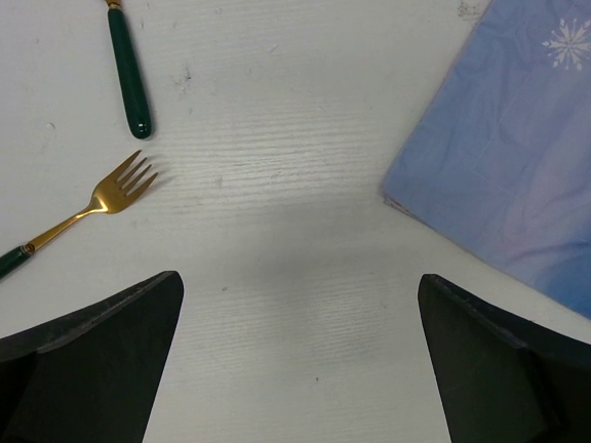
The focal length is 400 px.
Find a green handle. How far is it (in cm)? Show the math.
Pixel: (135, 102)
Opposite edges: (114, 8), (144, 138)
Size in the image = sqrt((144 - 114)**2 + (138 - 8)**2) = 133 px
Real size ~ 8.2 cm
Distance from the camera = focal length * real size / size in the image = 400 * 8.2 / 133 = 24.7 cm
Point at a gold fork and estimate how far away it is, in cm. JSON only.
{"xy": [117, 191], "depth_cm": 26.6}
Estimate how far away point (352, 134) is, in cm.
27.0
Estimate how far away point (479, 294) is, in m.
0.28
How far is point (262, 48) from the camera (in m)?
0.26
